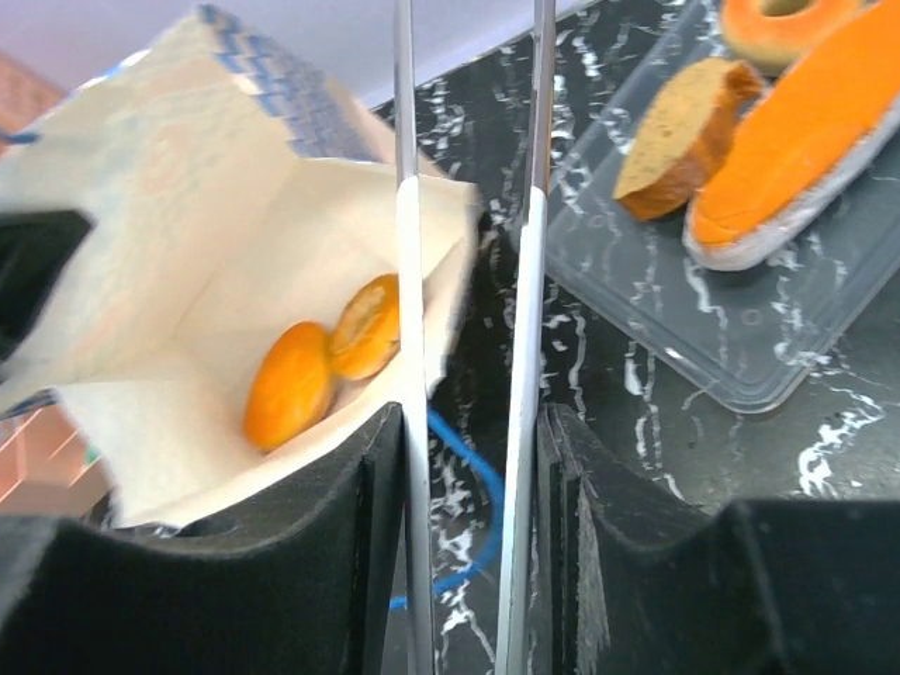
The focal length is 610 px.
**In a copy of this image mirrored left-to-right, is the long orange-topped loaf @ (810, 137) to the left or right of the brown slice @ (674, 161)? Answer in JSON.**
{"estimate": "left"}

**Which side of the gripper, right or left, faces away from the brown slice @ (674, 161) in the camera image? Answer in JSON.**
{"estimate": "left"}

